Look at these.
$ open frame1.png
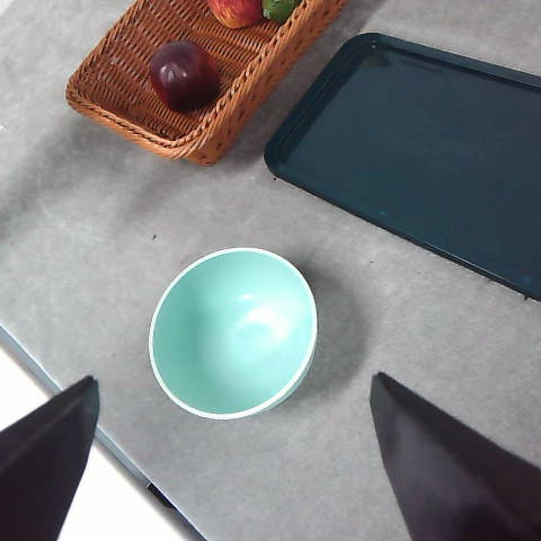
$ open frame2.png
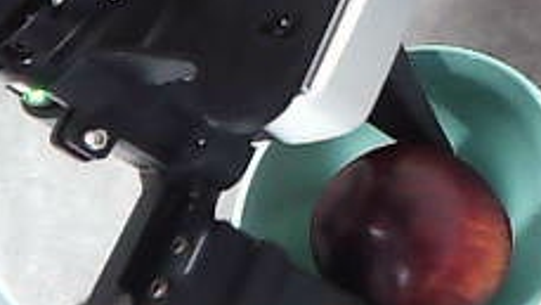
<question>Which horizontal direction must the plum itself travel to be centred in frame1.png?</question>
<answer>Right</answer>
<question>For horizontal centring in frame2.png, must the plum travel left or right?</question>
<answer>Left</answer>
